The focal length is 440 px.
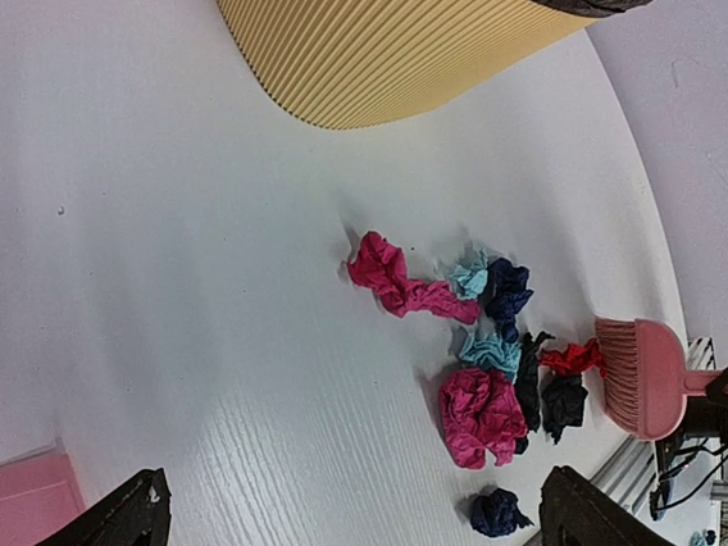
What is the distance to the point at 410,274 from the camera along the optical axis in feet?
0.983

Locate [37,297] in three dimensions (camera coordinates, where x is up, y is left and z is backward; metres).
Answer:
(-0.012, 0.164, -0.177)

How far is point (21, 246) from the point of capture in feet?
0.577

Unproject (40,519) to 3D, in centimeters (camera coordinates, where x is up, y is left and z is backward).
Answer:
(-12.3, 16.1, -15.1)

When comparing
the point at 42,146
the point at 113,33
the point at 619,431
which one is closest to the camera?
the point at 42,146

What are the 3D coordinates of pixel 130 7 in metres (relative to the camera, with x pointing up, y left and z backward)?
(0.180, 0.156, -0.227)

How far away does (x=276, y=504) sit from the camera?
0.219 meters

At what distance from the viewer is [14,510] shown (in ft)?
0.476

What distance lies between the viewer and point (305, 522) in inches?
8.86

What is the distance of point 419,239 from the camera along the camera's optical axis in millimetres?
310

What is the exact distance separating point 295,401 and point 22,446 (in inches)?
6.03

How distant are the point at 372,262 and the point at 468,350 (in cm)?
10.1

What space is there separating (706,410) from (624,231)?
270mm

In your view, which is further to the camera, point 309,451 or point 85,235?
point 309,451

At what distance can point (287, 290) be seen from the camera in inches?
9.88

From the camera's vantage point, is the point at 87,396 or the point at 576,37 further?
the point at 576,37

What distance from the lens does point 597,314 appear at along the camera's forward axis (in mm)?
425

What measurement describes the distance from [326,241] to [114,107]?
0.155 meters

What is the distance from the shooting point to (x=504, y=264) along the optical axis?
0.340 meters

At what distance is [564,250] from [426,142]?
7.41 inches

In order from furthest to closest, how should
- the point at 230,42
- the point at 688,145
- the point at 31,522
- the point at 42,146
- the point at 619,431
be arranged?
the point at 688,145, the point at 619,431, the point at 230,42, the point at 42,146, the point at 31,522

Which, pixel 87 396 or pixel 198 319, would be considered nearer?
pixel 87 396

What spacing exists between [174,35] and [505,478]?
40.7cm
